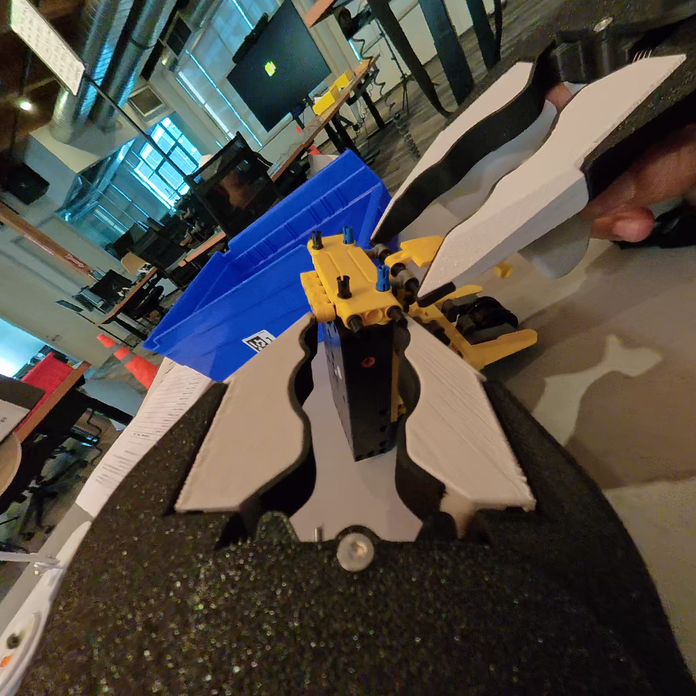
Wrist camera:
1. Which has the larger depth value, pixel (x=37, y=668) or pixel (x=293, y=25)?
Pixel (x=293, y=25)
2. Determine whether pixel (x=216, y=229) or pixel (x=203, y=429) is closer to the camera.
Pixel (x=203, y=429)
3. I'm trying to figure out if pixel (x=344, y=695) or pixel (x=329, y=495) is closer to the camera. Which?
Pixel (x=344, y=695)
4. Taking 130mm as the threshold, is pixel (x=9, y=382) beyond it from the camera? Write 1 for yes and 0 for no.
1
